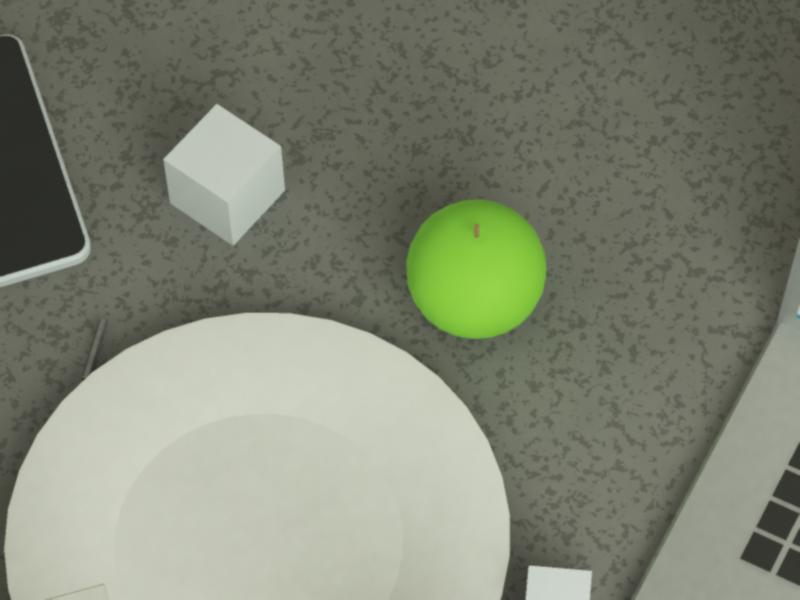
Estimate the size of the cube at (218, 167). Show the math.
Real size ~ 5.8 cm
Edge pixels: (185, 137), (264, 210)
Size in the image = sqrt((264 - 185)**2 + (210 - 137)**2) = 108 px
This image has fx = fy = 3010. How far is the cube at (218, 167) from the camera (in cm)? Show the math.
Distance = focal length * real size / size in the image = 3010 * 5.8 / 108 = 161.6 cm
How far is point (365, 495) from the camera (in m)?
1.487
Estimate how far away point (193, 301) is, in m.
1.548
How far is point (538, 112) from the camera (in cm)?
160.2
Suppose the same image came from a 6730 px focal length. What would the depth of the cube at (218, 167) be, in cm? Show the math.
Distance = focal length * real size / size in the image = 6730 * 5.8 / 108 = 361.4 cm
